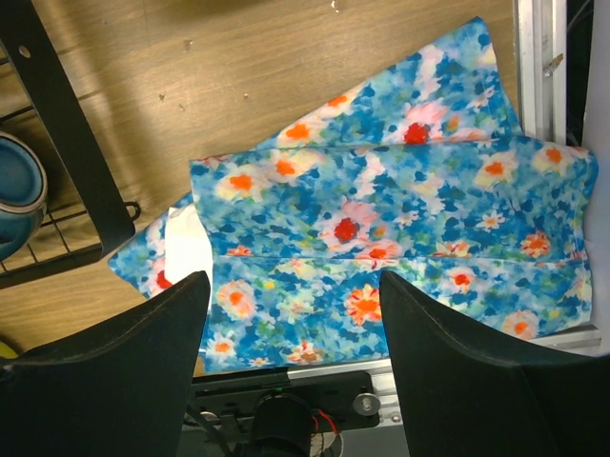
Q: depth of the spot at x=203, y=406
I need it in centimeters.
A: 41.8 cm
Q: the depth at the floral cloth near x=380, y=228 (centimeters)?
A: 31.7 cm
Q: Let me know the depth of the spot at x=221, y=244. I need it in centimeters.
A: 33.3 cm
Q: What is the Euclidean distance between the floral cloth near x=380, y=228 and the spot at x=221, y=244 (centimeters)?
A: 14.0 cm
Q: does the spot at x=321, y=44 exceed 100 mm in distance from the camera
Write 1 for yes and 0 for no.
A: 1
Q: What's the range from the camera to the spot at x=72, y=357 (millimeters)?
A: 70 mm
